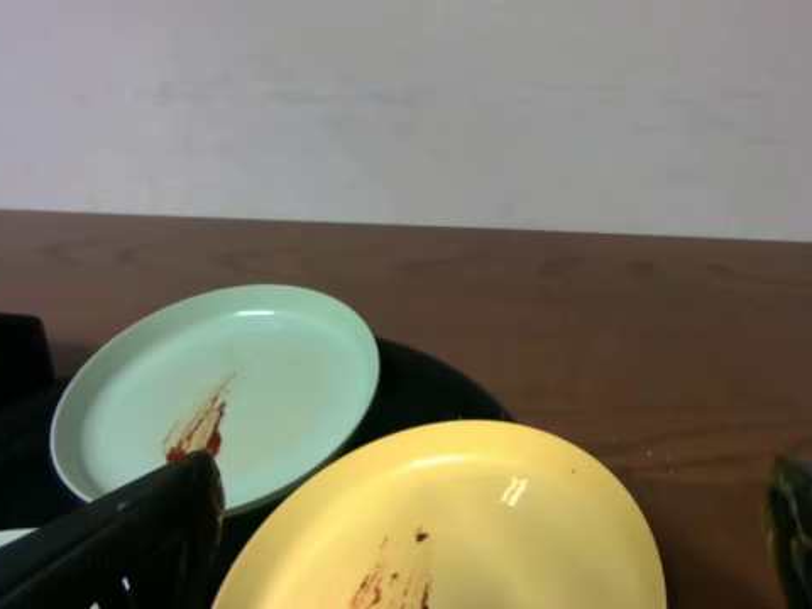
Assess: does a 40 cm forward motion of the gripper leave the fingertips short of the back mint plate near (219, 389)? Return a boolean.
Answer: false
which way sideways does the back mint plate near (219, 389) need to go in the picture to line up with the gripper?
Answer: right
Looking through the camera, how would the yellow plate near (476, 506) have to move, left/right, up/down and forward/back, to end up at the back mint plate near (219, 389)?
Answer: left by 16.0 cm, then up by 4.2 cm, then forward by 8.0 cm
